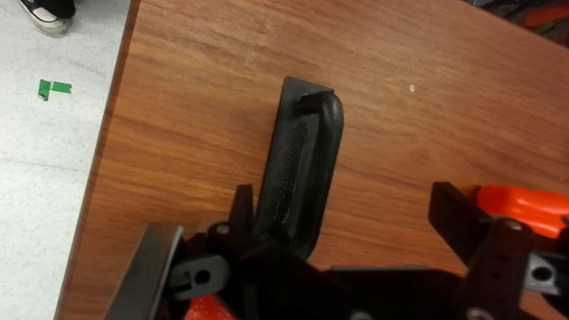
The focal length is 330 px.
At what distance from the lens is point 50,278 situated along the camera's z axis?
84.4cm

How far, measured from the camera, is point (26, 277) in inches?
32.70

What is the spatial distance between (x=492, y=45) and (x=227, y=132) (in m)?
0.21

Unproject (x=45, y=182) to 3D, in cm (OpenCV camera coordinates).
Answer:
(-60.5, 5.5, 82.7)

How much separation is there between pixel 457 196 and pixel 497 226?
2.5 centimetres

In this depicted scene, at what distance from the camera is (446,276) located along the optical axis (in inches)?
3.72

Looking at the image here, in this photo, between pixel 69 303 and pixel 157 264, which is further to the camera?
pixel 69 303

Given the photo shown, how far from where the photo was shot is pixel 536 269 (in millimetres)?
111

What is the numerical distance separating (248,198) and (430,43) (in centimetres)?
18.3

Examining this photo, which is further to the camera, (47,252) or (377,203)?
(47,252)

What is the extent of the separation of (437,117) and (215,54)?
0.543 feet

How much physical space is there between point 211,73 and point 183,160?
56 mm

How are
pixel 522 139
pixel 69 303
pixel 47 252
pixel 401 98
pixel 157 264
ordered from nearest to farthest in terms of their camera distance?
pixel 157 264 < pixel 69 303 < pixel 401 98 < pixel 522 139 < pixel 47 252

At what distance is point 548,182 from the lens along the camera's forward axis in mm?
277

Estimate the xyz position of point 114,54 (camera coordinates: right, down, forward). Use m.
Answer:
(-0.441, -0.276, 0.849)

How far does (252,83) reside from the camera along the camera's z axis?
206 millimetres

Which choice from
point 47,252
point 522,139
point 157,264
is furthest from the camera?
point 47,252

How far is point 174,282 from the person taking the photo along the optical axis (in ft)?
0.29

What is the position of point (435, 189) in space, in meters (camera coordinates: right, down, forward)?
(0.073, 0.014, 0.157)

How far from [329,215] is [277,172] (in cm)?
5.1

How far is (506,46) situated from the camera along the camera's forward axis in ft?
0.83

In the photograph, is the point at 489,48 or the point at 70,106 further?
the point at 70,106

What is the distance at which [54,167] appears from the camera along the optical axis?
832 mm
